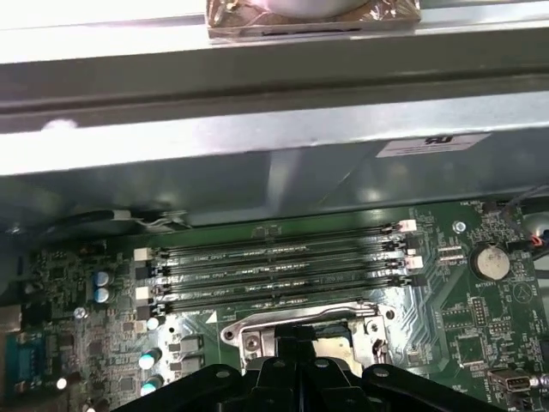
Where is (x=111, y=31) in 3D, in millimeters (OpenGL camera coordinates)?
(-120, 131, -246)

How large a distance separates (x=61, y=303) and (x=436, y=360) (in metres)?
0.221

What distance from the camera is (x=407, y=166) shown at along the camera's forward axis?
12.3 centimetres

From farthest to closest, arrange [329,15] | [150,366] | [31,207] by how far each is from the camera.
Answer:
1. [329,15]
2. [150,366]
3. [31,207]

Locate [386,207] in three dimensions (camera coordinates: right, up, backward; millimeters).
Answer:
(68, 2, -205)

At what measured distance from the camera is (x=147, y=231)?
19.4 cm

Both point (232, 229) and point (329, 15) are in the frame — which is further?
point (329, 15)

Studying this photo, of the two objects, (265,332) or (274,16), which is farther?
(274,16)

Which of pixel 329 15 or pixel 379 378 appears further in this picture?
pixel 329 15

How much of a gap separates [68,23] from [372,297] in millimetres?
284

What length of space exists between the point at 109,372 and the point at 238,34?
0.237 meters

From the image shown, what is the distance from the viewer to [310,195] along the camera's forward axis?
0.157 m

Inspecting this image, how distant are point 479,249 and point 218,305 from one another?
0.530 ft

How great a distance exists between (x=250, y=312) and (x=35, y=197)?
12.3cm

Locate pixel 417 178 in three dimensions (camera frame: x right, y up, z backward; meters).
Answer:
(0.061, 0.013, -0.145)

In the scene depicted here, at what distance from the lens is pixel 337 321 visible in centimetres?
19.5

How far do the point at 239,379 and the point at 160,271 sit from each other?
10.1 cm

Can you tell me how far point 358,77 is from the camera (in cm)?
5.8

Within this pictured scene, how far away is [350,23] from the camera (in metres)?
0.252

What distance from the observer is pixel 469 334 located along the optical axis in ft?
0.660

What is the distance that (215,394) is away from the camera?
0.100 meters

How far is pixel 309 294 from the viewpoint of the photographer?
0.654ft

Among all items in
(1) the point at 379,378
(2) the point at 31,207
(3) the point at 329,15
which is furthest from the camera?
(3) the point at 329,15
